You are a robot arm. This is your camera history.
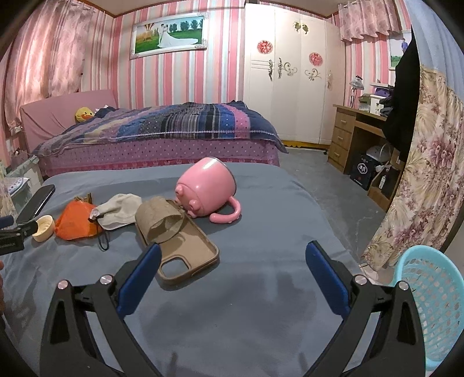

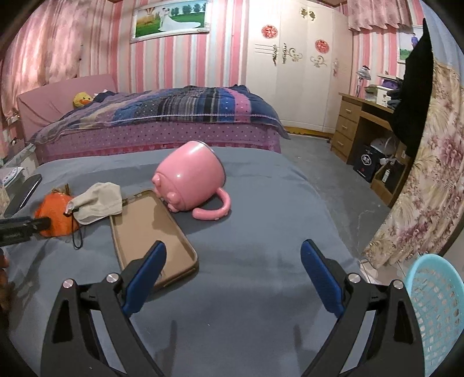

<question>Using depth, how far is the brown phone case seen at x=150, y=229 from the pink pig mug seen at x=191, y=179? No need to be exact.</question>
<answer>approx. 8 centimetres</answer>
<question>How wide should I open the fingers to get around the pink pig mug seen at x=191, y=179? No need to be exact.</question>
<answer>approx. 8 centimetres</answer>
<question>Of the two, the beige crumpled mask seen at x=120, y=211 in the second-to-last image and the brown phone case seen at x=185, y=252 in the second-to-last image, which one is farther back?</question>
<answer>the beige crumpled mask</answer>
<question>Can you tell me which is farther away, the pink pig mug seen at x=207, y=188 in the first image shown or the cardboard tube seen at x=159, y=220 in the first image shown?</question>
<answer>the pink pig mug</answer>
